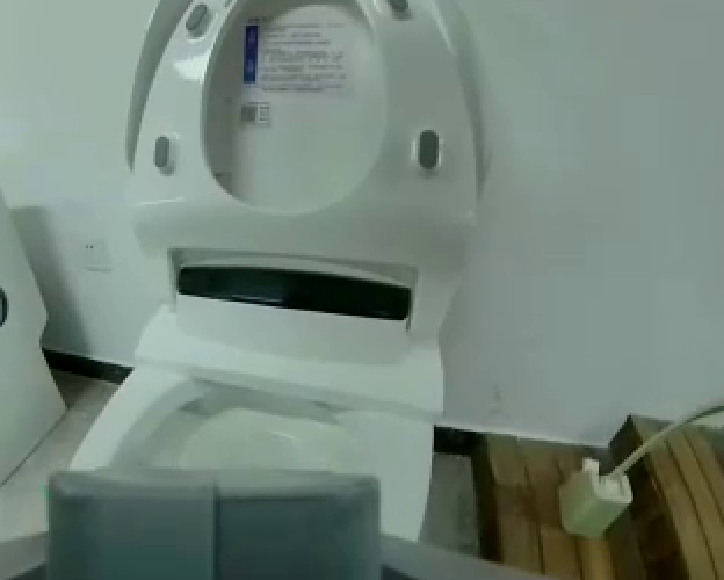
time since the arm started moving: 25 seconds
Q1. Does the gap between the lens and point [432, 142] exceed 200 mm?
A1. Yes.

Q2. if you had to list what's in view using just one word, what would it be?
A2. toilet

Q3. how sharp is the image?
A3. a bit soft and blurry

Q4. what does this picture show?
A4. a white toilet with its lid and seat raised against a pale wall, with some wooden pieces and a pale plug-like block on a cord to the right.

Q5. What is the depth value of point [210, 110] (millimeters)? A rough figure will do. Tell me briefly.
A5. 378 mm, roughly.

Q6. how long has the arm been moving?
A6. it's been moving for 25 seconds.

Q7. Report the depth value at the toilet bowl near [258, 423]. Measure in millimeters. A rough figure will do. Tell me briefly.
A7. 488 mm.

Q8. Is distance camera to point [163, 270] smaller than 200 mm?
A8. No.

